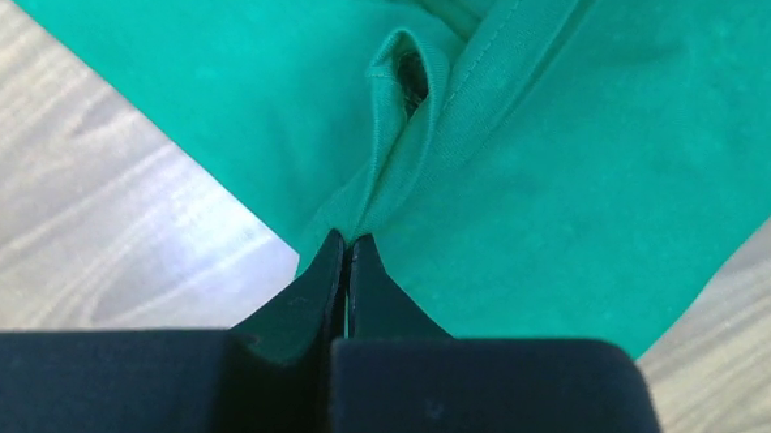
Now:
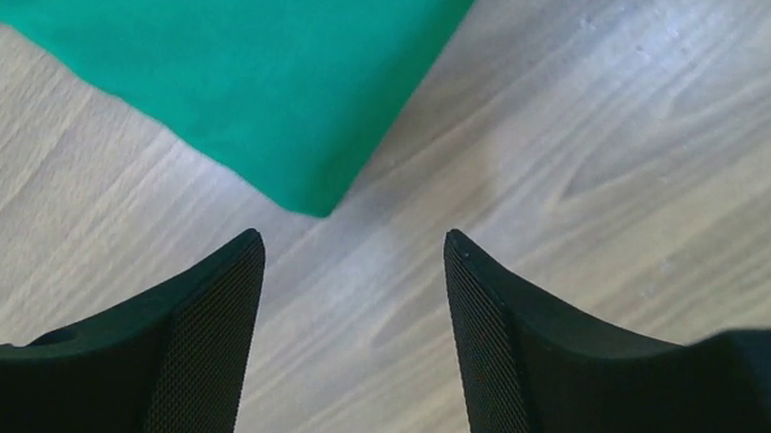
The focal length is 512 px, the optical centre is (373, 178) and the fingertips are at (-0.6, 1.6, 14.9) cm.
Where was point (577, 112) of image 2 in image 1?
[710, 383]
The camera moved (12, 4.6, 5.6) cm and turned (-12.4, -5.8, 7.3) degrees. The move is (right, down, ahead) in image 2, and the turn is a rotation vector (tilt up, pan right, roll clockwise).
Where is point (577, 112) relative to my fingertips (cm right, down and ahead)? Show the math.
In image 1: (710, 383)
Lens distortion: small
Corrected for the turn = (710, 383) rotated by (12.4, 5.8, -7.3) degrees = (786, 226)
Disparity in x = 786 - 577 = 209 px
Pixels from centre = 786 - 373 = 413 px
Depth = (focal length * move right - pixels from centre * move ahead) / disparity = (512 * 12 - 413 * 5.6) / 209 = (6144 - 2312.8) / 209 = 3831.2 / 209 = 18.3 cm
Right of the camera = (x - centre x) * depth / focal length = (577 - 373) * 18.3 / 512 = 7.3 cm
Down from the camera = (y - centre y) * depth / focal length = (112 - 178) * 18.3 / 512 = -2.4 cm
From the fingertips = (right, down, depth) - fingertips = (7.3, -2.4, 18.3) - (-0.6, 1.6, 14.9) = (7.9, -4.0, 3.4) cm
Between the fingers? no
